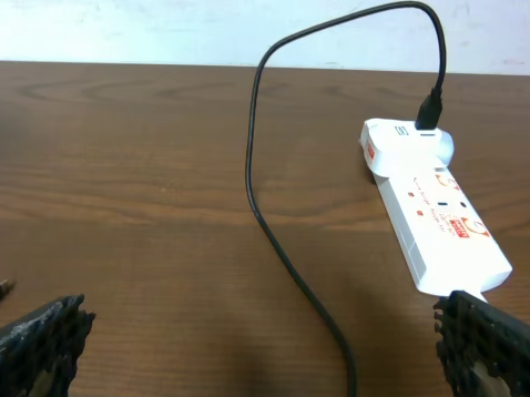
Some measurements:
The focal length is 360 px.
Does the TCP fall short of the white adapter at (456,261) after 0.25 m along its heading?

no

In this image, how far are the gripper's fingertips from the black plug at (431,107)?

0.272 m

The white adapter at (456,261) sideways from the fingers: how far?

0.131 m right

